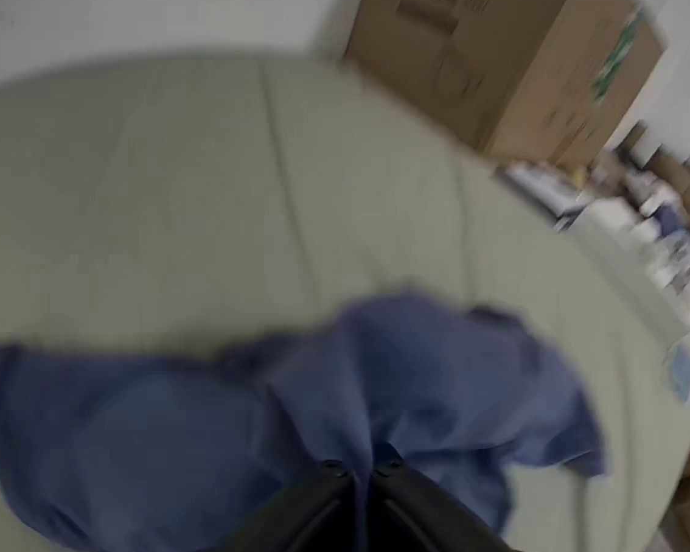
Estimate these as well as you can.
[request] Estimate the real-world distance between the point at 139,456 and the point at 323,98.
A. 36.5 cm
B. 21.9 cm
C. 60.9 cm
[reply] C
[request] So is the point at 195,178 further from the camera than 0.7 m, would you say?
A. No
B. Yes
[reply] A
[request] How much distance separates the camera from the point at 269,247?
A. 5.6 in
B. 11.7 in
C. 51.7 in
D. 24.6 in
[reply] B
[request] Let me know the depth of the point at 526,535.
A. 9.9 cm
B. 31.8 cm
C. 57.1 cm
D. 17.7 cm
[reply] D
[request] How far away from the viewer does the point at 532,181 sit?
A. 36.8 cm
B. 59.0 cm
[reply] B
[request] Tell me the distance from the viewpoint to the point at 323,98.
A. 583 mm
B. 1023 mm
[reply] A
